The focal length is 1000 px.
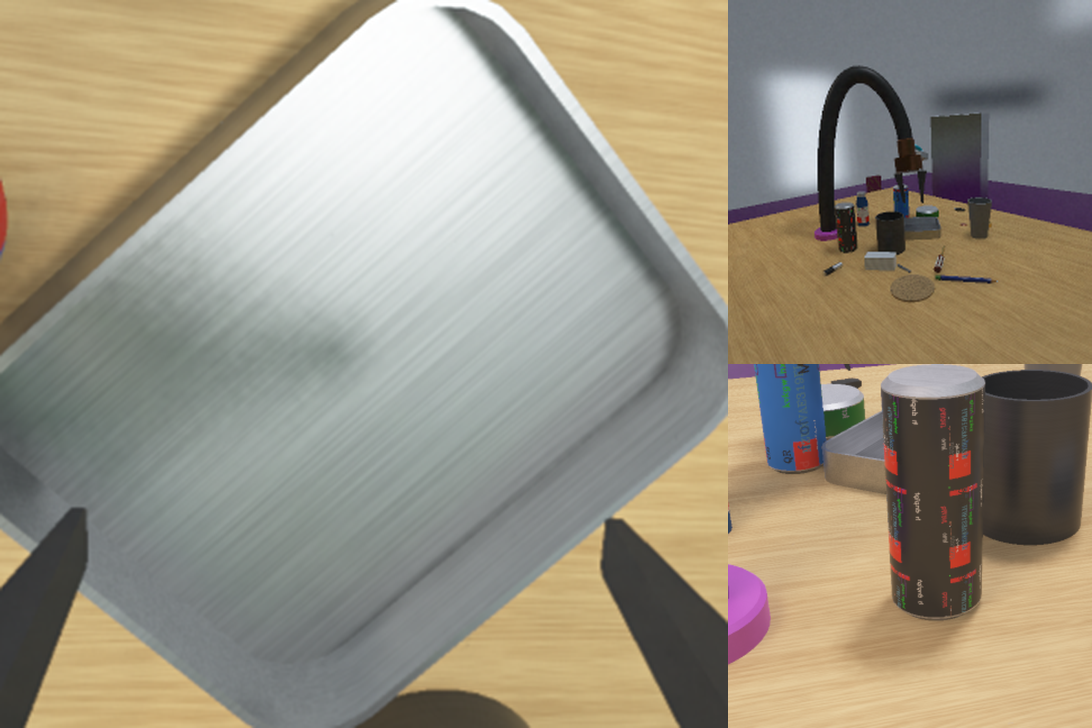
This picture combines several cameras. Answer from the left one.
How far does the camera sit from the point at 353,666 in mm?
266

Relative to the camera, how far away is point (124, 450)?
0.784 feet

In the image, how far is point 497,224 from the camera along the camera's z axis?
0.778ft

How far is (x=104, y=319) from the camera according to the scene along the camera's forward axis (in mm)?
225

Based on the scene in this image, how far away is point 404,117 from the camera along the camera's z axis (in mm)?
222

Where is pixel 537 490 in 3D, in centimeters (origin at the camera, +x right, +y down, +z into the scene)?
(4.5, 3.3, 26.6)

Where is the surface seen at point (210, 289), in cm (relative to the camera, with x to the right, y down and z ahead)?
(-3.5, -1.7, 22.8)

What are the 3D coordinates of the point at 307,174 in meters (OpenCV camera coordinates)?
(-0.013, -0.042, 0.223)

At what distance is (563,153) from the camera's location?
234mm

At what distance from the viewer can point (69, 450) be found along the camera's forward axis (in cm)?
23.6

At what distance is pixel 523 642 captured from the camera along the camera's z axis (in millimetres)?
291

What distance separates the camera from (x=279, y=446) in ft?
0.81
